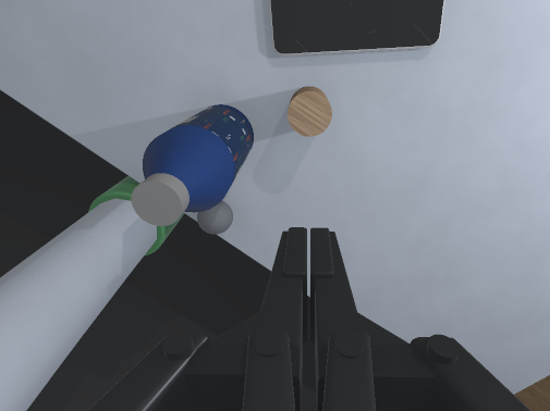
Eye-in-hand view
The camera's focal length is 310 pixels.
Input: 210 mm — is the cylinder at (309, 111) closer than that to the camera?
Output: No
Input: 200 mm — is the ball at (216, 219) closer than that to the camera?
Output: No
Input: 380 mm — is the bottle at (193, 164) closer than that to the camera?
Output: Yes
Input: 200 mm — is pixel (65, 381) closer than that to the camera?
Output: No
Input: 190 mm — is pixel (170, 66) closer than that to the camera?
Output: No
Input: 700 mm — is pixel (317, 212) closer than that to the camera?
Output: Yes
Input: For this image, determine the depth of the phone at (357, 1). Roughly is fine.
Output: 270 mm
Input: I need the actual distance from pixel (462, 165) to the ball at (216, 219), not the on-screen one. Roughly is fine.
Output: 281 mm
